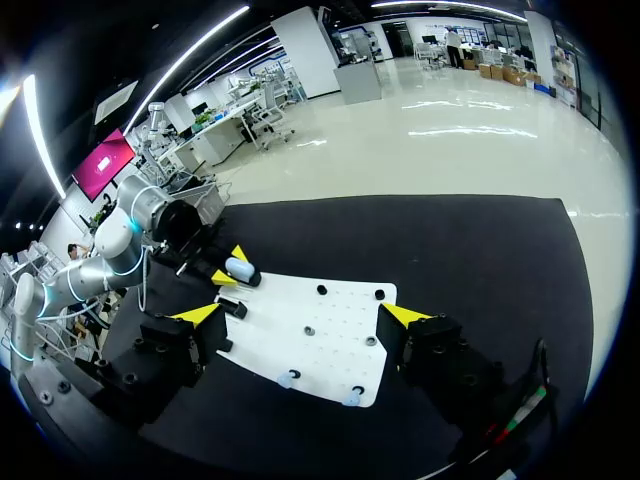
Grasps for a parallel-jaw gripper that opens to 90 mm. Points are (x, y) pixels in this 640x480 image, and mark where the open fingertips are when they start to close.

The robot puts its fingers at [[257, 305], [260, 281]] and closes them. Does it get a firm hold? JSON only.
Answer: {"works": false, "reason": "misses"}

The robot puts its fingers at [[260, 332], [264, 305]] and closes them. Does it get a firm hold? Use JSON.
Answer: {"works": false, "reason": "misses"}

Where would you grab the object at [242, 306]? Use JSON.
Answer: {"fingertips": [[242, 326], [247, 300]]}

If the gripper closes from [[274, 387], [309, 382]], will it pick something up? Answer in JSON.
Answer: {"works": true}

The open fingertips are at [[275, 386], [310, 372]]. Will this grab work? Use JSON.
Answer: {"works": true}

